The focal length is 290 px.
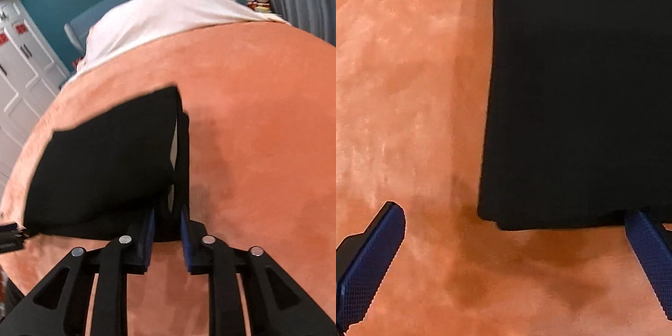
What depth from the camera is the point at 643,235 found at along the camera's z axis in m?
0.098

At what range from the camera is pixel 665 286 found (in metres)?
0.077

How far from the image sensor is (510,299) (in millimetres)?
138

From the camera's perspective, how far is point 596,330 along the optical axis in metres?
0.128

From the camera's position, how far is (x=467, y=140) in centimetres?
15.7

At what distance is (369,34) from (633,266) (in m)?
0.225

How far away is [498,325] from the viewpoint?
136 mm

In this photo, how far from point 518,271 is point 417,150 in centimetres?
8.5

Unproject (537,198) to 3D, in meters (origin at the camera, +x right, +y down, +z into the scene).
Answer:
(0.014, 0.013, 0.123)

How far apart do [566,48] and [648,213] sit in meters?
0.078

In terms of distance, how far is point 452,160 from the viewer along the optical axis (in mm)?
157

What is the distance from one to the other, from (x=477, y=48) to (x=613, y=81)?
0.295 feet

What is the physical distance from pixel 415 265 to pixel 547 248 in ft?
0.233

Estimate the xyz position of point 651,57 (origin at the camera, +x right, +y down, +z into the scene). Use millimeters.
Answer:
(66, -47, 111)

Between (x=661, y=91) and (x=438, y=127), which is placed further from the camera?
(x=438, y=127)

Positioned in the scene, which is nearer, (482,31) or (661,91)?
(661,91)

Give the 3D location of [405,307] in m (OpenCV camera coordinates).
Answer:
(-0.055, 0.079, 0.144)

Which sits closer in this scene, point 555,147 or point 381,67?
point 555,147

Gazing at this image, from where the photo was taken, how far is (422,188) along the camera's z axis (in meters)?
0.156

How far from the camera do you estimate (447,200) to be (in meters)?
0.153

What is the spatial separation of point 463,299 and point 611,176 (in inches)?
3.81
